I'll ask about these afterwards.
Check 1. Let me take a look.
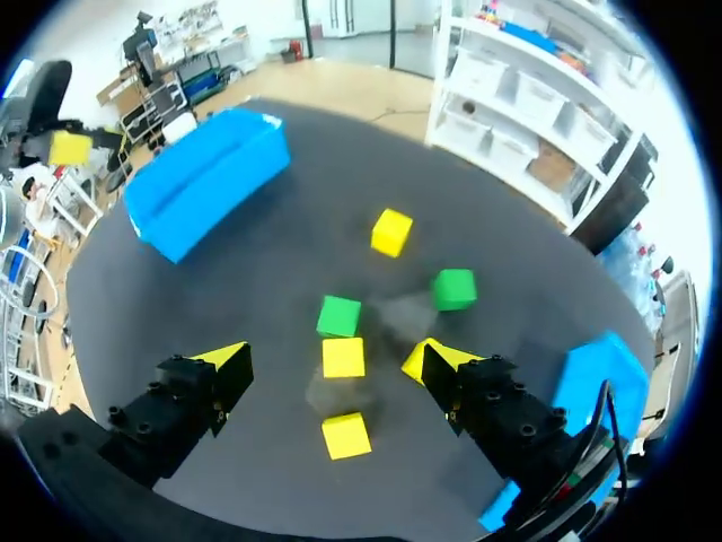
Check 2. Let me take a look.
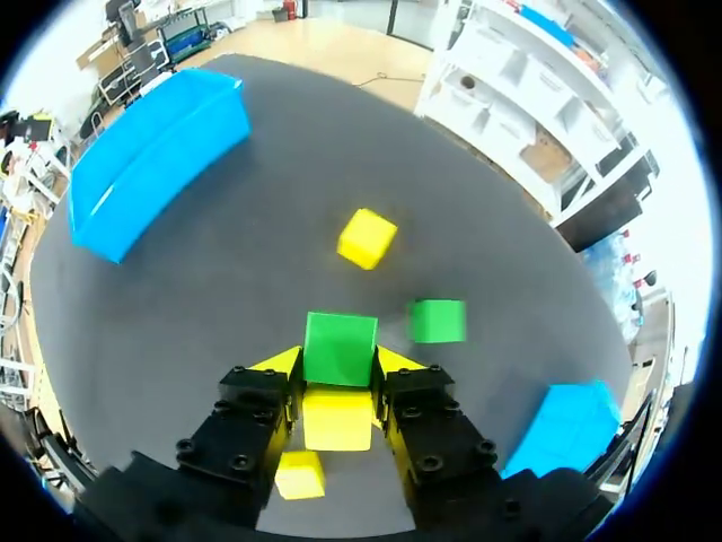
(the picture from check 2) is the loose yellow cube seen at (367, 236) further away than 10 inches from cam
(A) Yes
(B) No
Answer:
B
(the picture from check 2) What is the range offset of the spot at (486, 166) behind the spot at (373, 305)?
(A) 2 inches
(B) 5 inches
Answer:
A
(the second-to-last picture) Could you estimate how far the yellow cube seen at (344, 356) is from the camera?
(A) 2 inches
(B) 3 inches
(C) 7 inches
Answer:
C
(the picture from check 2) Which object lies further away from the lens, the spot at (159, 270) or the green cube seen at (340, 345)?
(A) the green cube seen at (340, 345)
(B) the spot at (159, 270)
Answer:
B
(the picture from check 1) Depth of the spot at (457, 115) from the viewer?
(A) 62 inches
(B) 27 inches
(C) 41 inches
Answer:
C
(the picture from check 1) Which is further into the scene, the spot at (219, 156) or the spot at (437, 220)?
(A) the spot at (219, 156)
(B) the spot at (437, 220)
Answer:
A
